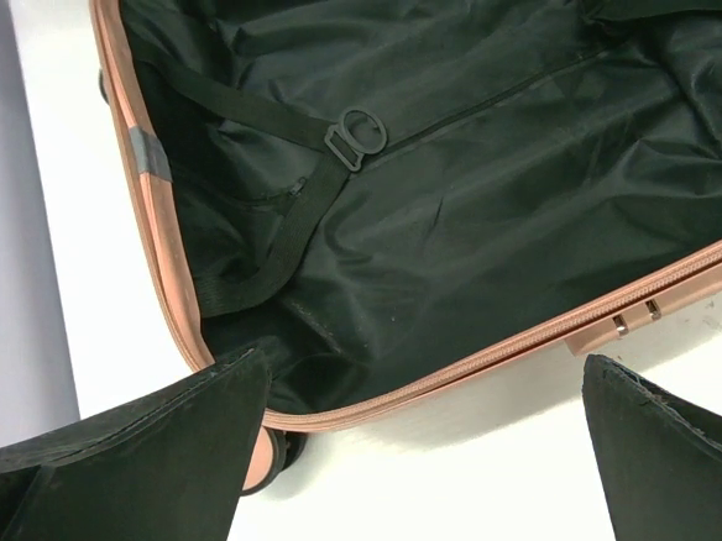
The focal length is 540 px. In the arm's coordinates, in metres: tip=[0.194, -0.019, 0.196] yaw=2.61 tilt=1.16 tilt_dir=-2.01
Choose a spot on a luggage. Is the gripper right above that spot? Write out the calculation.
Luggage: at (450, 184)
Going straight down, the gripper lands at: (495, 410)
Error right in the image ~ -0.028 m
Error up in the image ~ 0.150 m
Image right, in the arm's axes = (cos(yaw), sin(yaw)) = (cos(2.61), sin(2.61)) = (-0.862, 0.507)
Image up, in the arm's axes = (-sin(yaw), cos(yaw)) = (-0.507, -0.862)
Move = error right * image right + error up * image up = -0.028 * (-0.862, 0.507) + 0.150 * (-0.507, -0.862) = (-0.052, -0.143) m
Goal = tip + move = (0.194, -0.019) + (-0.052, -0.143) = (0.142, -0.162) m
Length of the move = sqrt((-0.052)**2 + (-0.143)**2) = 0.152 m
Lined up (within 0.02 m)? 0.152 >= 0.02, so no
